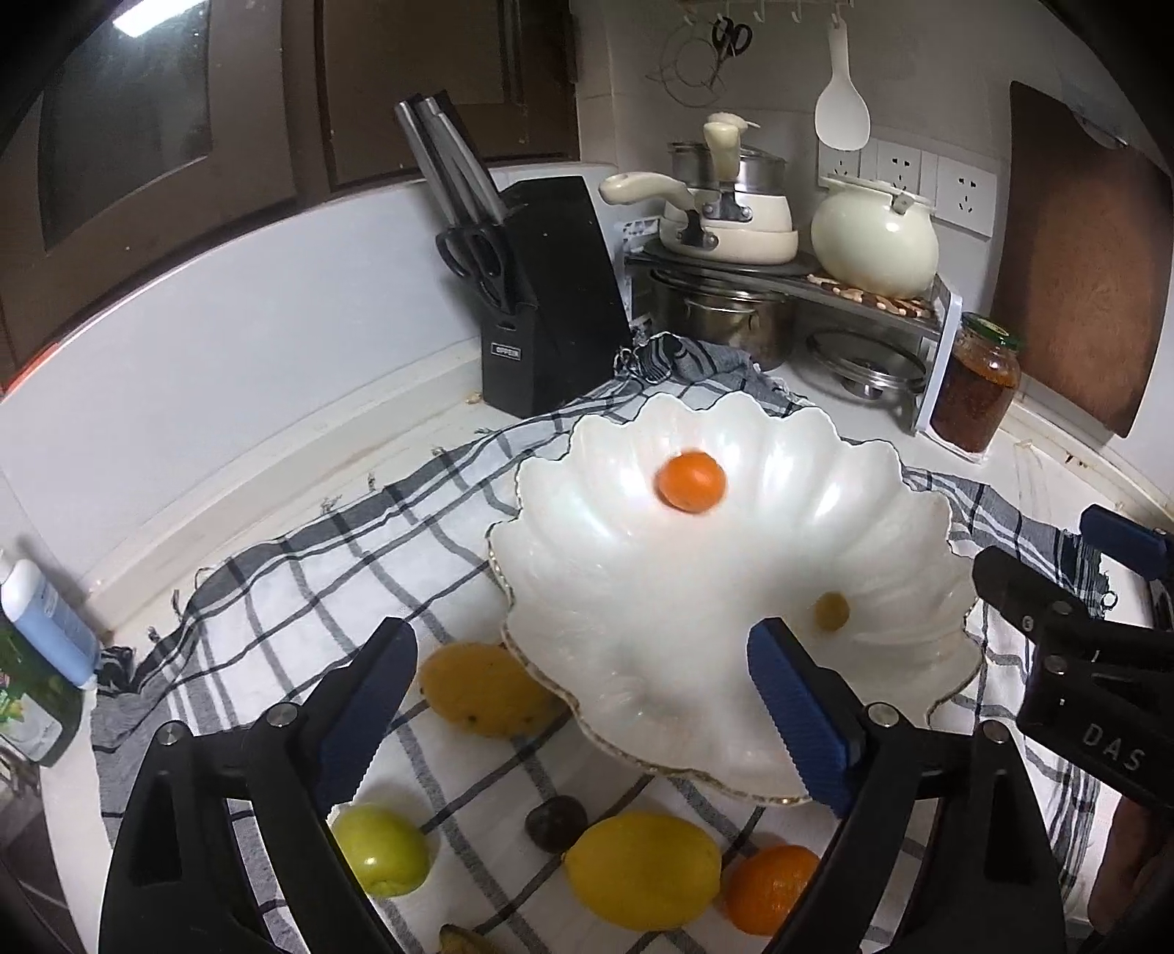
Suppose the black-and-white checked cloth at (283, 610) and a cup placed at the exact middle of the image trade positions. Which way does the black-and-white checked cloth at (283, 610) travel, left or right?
right
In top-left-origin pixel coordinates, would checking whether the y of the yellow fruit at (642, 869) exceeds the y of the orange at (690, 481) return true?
yes
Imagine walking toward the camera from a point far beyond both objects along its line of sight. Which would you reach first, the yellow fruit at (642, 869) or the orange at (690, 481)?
the orange
